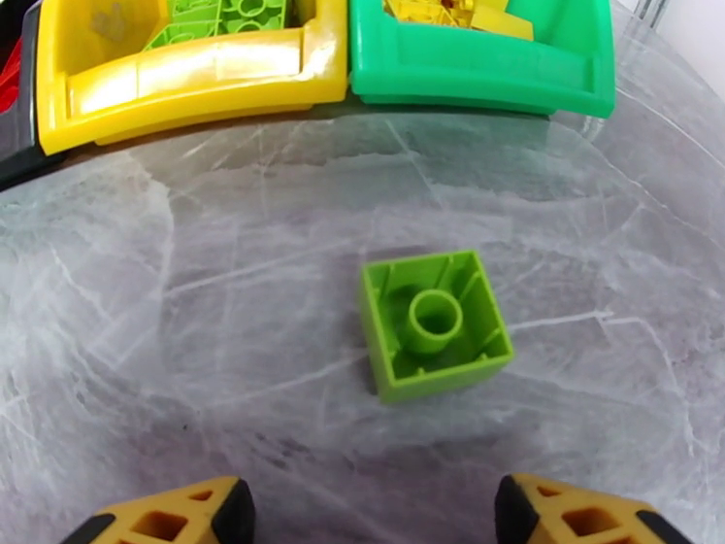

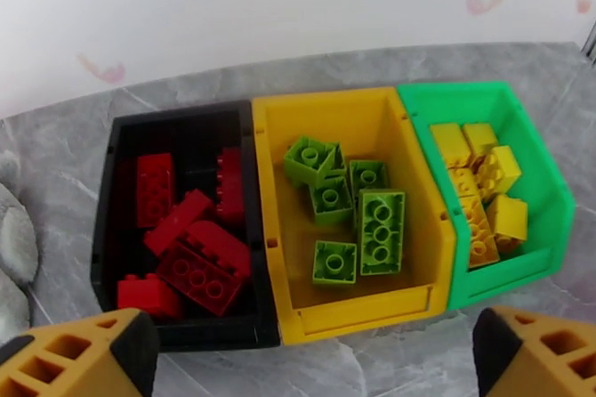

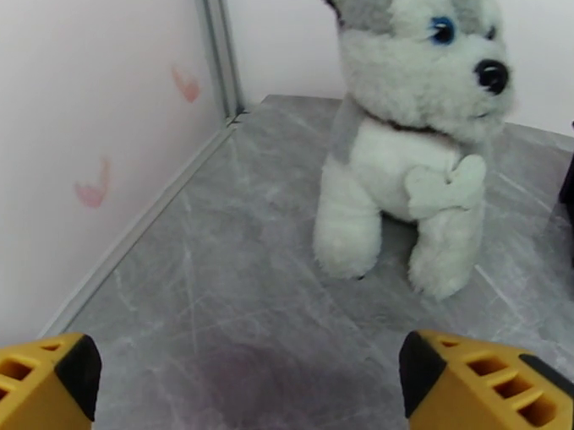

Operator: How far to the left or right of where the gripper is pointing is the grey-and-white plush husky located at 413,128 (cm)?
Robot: 8.9 centimeters right
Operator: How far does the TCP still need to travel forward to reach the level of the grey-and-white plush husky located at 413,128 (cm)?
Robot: 11.7 centimeters
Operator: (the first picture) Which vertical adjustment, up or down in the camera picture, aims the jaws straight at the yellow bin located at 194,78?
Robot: Up
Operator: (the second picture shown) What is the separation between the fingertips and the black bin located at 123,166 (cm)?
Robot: 24.1 centimeters
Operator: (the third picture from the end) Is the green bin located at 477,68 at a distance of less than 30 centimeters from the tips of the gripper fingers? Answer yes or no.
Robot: Yes
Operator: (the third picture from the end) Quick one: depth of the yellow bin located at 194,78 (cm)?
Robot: 11.2 centimeters
